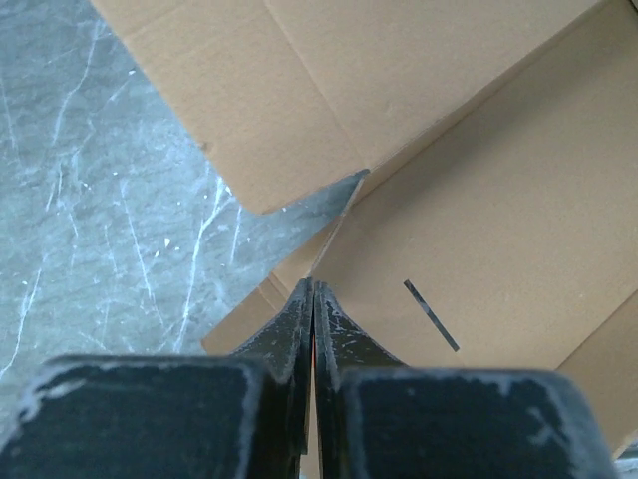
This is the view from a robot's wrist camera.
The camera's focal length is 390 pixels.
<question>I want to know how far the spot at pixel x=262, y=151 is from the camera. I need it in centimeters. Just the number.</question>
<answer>16.3</answer>
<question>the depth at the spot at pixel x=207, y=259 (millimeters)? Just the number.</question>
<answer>320</answer>
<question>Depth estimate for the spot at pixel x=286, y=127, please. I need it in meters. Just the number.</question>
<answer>0.165</answer>
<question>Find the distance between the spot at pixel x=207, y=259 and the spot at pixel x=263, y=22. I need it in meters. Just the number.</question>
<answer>0.203</answer>
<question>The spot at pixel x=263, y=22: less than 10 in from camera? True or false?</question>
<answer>True</answer>
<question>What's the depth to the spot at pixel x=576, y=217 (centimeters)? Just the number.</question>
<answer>27.3</answer>
